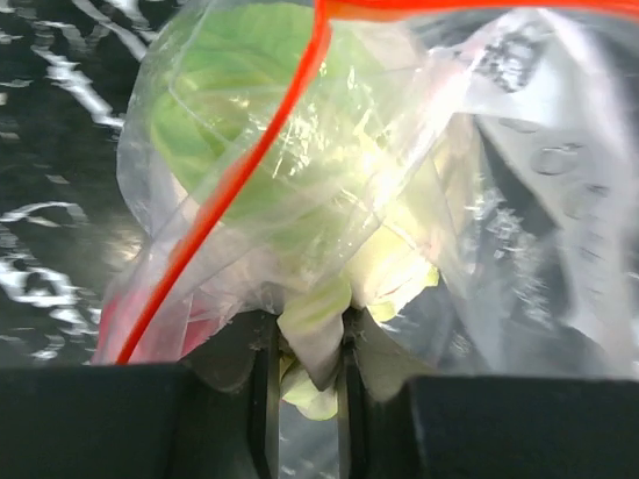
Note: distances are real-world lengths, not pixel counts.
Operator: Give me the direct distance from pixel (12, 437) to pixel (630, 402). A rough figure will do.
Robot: 44 millimetres or so.
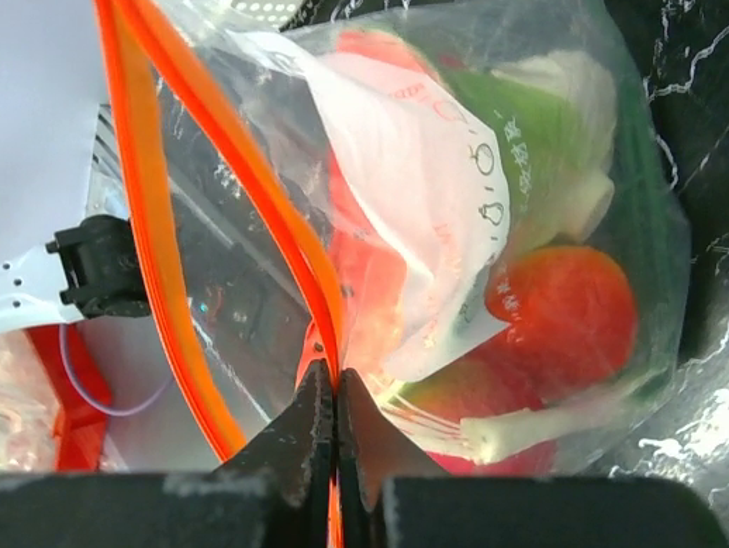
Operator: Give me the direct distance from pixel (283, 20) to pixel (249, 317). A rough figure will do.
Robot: 261 millimetres or so.
